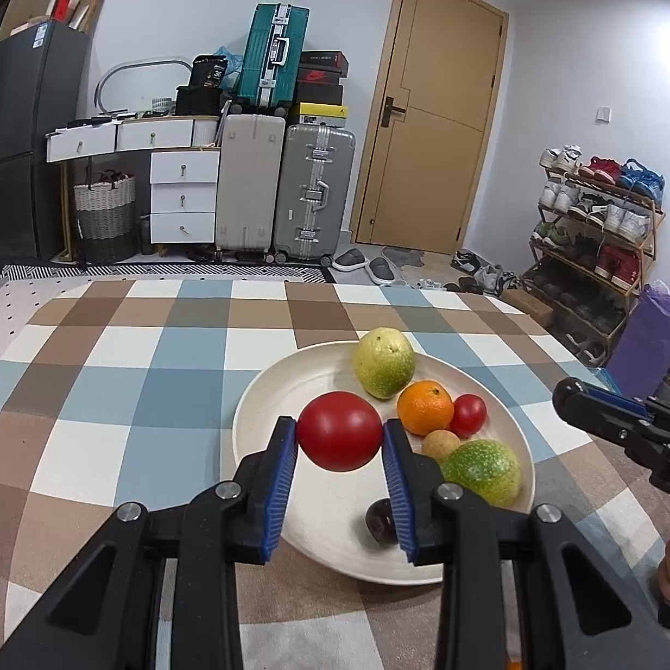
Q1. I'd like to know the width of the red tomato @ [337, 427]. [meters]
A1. 0.029 m

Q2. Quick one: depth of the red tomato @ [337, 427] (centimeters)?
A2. 11.0 cm

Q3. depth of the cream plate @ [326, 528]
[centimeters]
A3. 16.0 cm

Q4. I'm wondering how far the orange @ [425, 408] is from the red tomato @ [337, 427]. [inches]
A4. 4.7 in

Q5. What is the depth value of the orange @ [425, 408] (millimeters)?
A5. 214 mm

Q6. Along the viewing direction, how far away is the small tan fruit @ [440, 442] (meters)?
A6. 0.197 m

